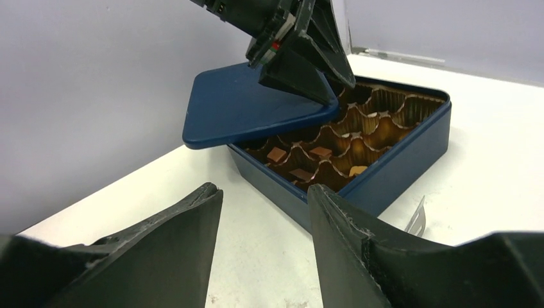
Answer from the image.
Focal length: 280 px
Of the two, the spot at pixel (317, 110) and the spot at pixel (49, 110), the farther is the spot at pixel (49, 110).
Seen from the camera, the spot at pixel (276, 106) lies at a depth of 0.326 metres.
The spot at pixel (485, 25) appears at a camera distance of 0.378 metres.
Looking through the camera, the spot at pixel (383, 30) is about 0.528 metres away.
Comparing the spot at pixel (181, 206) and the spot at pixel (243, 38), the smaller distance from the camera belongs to the spot at pixel (181, 206).
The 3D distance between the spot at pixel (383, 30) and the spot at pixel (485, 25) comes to 0.180 metres.
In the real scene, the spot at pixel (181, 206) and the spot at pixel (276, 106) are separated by 0.238 metres, point to point.
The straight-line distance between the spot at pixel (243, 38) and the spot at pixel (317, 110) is 0.291 metres.
